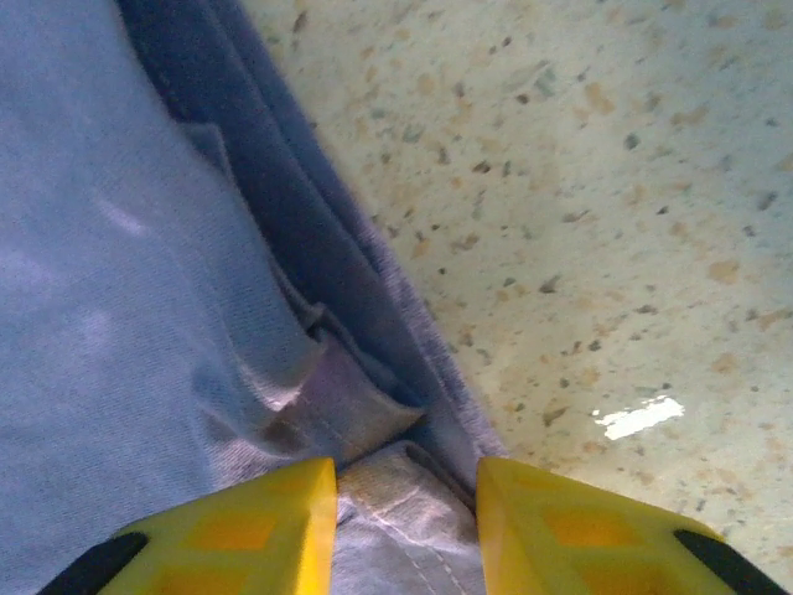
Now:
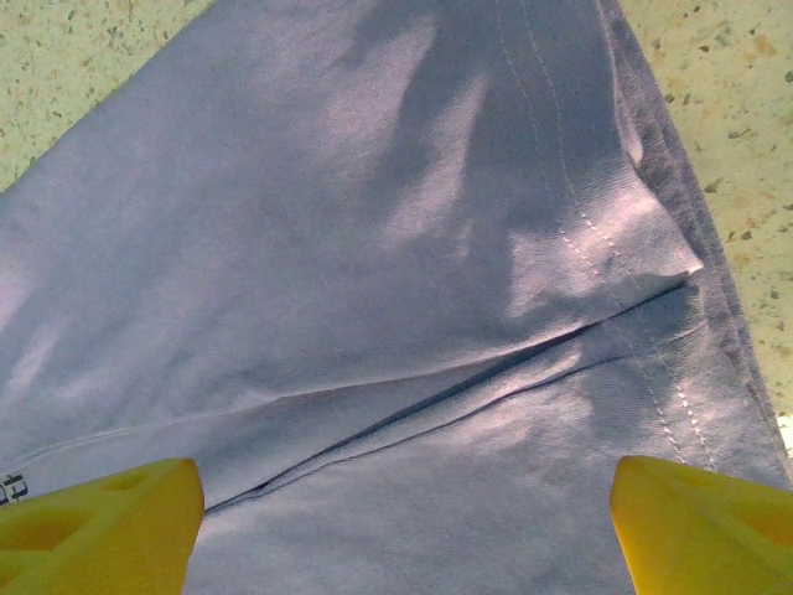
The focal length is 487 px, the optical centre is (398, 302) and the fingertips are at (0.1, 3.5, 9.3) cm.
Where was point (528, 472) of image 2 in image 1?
out of view
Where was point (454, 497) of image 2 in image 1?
out of view
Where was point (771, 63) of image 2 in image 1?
[608, 123]
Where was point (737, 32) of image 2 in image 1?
[562, 78]
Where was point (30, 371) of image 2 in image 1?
out of view
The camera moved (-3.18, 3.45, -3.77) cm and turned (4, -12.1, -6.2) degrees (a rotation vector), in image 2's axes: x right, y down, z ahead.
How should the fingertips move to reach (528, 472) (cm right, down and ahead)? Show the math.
Match in image 1: out of view, so can't triangulate
Depth by eye ≈ 14.6 cm
Right of the camera = (x - centre x) × depth / focal length = (528 - 398) × 14.6 / 487 = 3.9 cm
Down from the camera = (y - centre y) × depth / focal length = (472 - 302) × 14.6 / 487 = 5.1 cm
Offset = (right, down, depth) - fingertips = (3.9, 5.1, 14.6) - (0.1, 3.5, 9.3) = (3.8, 1.6, 5.3) cm
Is that point where the fingertips would close? no
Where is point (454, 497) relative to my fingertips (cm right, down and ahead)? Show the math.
Match in image 1: out of view, so can't triangulate
Depth by eye ≈ 15.6 cm
Right of the camera = (x - centre x) × depth / focal length = (454 - 398) × 15.6 / 487 = 1.8 cm
Down from the camera = (y - centre y) × depth / focal length = (497 - 302) × 15.6 / 487 = 6.2 cm
Offset = (right, down, depth) - fingertips = (1.8, 6.2, 15.6) - (0.1, 3.5, 9.3) = (1.7, 2.7, 6.3) cm
Is that point where the fingertips would close? no
